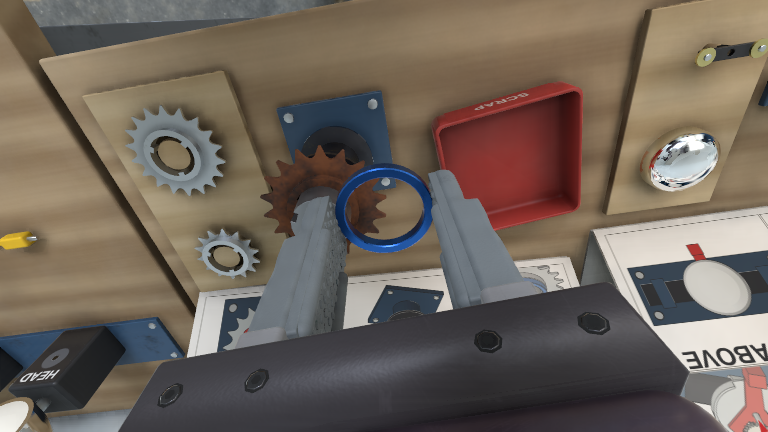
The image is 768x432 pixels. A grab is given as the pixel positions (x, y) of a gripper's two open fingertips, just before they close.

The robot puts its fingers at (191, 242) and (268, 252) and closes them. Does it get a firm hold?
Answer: Yes

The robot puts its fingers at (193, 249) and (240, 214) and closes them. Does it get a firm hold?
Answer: Yes

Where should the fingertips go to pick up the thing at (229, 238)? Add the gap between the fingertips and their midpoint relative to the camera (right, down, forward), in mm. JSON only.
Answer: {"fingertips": [[192, 227], [270, 265]], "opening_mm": 84, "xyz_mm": [-156, 33, 345]}

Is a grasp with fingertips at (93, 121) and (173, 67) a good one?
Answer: No

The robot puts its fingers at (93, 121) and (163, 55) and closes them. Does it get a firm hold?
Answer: No

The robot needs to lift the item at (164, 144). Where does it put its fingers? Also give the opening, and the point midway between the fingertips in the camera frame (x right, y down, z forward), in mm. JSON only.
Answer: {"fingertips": [[136, 105], [219, 189]], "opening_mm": 90, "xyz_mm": [-176, -57, 289]}

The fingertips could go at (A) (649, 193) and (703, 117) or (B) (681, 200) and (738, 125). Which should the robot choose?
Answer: A

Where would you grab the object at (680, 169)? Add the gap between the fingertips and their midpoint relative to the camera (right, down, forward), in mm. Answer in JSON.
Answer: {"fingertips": [[640, 194], [712, 117]], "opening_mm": 79, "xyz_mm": [261, -52, 300]}

